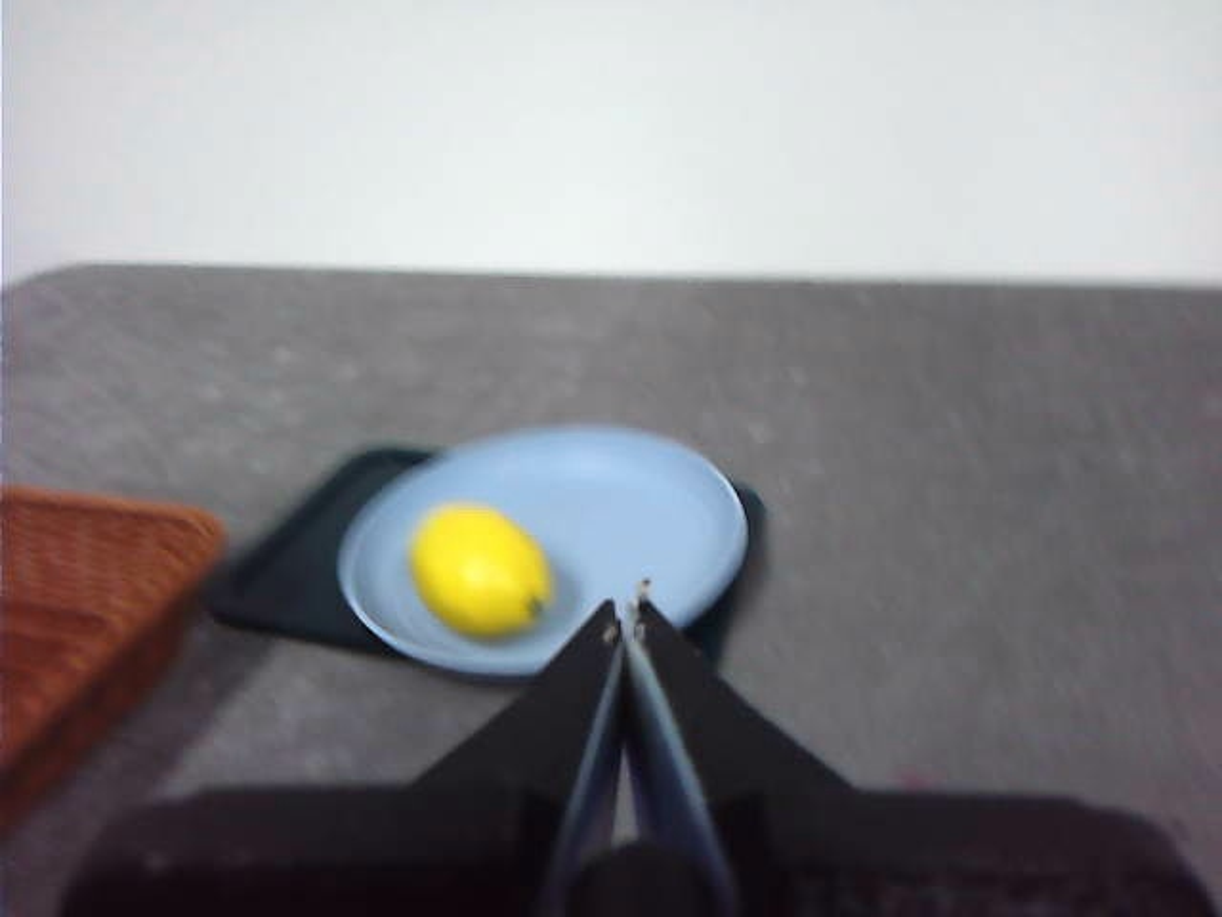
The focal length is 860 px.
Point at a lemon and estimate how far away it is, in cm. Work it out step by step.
Location: (478, 568)
Opposite edges: (420, 524), (536, 620)
Apparent span = sqrt((536 - 420)^2 + (620 - 524)^2) = 151 px
True span ≈ 7.0 cm
Depth = focal length * true span / apparent span = 860 * 7.0 / 151 = 39.9 cm
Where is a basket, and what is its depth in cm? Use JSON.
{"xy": [86, 593], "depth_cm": 44.5}
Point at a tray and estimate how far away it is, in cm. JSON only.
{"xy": [289, 564], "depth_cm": 47.3}
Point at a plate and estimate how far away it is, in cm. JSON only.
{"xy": [631, 503], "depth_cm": 47.9}
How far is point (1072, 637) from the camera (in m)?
0.389
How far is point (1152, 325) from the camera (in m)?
0.638
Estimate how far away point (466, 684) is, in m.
0.394
